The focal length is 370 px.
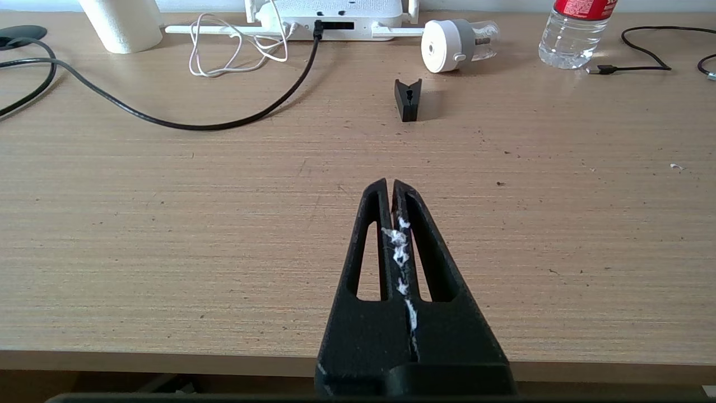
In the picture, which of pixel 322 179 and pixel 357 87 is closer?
pixel 322 179

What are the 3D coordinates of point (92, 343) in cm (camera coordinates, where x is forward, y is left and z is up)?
(24.7, 18.1, -9.7)

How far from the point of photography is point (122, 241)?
11.98 inches

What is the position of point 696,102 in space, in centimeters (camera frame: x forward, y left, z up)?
(41.9, -38.9, 11.4)

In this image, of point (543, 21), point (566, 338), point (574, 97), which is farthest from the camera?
point (543, 21)

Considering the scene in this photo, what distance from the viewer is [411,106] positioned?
1.311 feet

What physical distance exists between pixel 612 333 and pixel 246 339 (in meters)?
0.247

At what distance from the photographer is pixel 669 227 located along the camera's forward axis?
0.303 m

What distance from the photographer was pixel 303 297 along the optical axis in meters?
0.266

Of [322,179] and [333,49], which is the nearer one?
[322,179]

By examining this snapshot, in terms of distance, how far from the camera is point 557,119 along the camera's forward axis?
0.402 m

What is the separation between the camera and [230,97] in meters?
0.448

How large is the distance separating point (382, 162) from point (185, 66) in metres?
0.333

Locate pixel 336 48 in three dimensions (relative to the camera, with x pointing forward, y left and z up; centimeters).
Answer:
(52.9, 3.0, 22.1)

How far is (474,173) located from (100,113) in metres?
0.431

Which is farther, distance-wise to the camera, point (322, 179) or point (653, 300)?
point (322, 179)

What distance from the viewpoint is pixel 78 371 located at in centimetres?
26.9

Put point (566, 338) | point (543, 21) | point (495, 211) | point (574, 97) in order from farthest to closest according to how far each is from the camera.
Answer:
1. point (543, 21)
2. point (574, 97)
3. point (495, 211)
4. point (566, 338)

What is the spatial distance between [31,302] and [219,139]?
0.688 ft

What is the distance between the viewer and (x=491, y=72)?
0.475 m

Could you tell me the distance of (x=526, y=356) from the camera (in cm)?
23.3

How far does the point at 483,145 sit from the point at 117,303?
351 mm

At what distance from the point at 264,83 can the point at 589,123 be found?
15.16 inches
